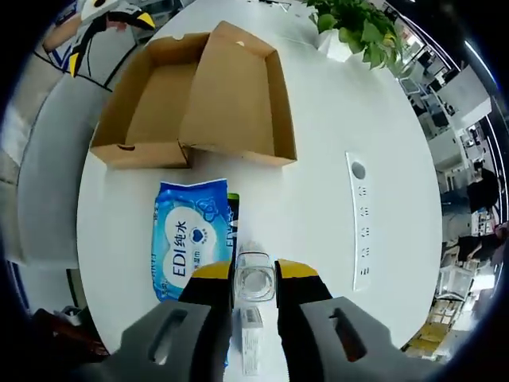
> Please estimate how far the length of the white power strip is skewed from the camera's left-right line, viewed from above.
~90°
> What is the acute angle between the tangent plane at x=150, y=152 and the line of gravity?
~1°
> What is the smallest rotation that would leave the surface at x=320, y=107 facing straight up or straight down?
~0°
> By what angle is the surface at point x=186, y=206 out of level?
~3°
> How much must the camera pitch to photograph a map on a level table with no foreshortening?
~15°
